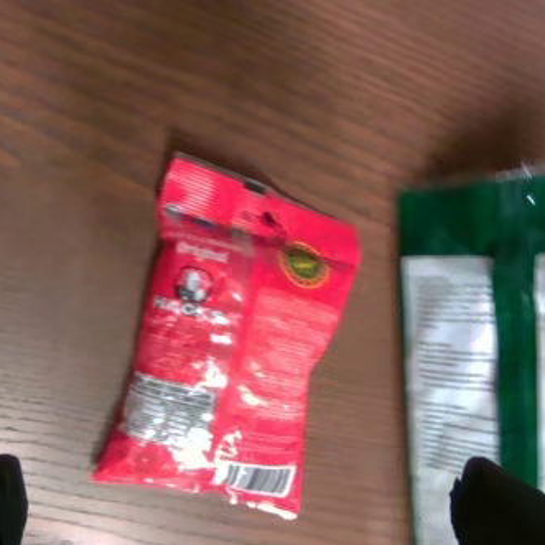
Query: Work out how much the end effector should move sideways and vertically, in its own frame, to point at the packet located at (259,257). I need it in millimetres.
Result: right: 12; down: 27
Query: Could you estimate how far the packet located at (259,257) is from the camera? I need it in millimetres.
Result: 265
